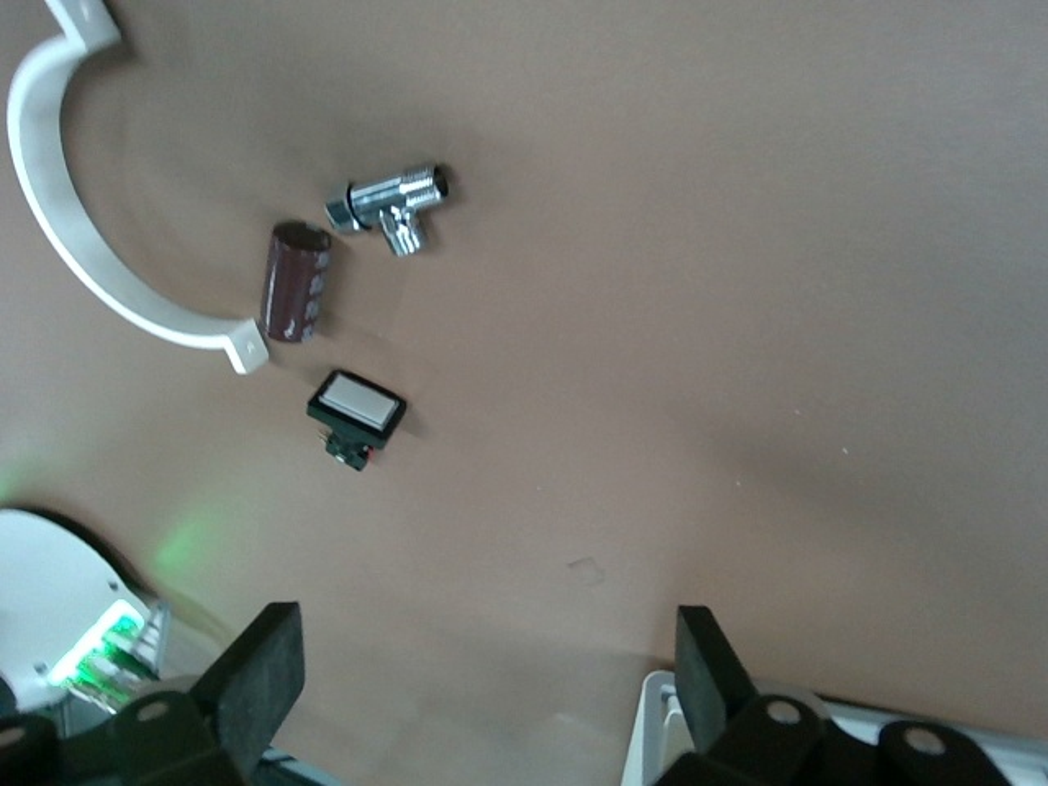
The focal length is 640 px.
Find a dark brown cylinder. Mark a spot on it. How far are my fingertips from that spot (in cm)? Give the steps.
Where the fingertips would meet: at (489, 639), depth ≈ 16.4 cm
Dark brown cylinder: at (295, 282), depth ≈ 32.9 cm
Forward = object depth − fingertip depth = 32.9 − 16.4 = 16.5 cm
Right of the fingertips ≈ -11.1 cm
Down from the fingertips ≈ -12.3 cm
Distance = √(forward² + right² + down²) = √(16.5² + (-11.1)² + (-12.3)²) = 23.4 cm
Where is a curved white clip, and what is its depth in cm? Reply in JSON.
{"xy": [97, 246], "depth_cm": 36.9}
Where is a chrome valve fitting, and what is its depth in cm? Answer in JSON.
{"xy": [392, 203], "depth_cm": 29.7}
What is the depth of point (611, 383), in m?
0.347
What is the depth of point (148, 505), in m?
0.508
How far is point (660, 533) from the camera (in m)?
0.400
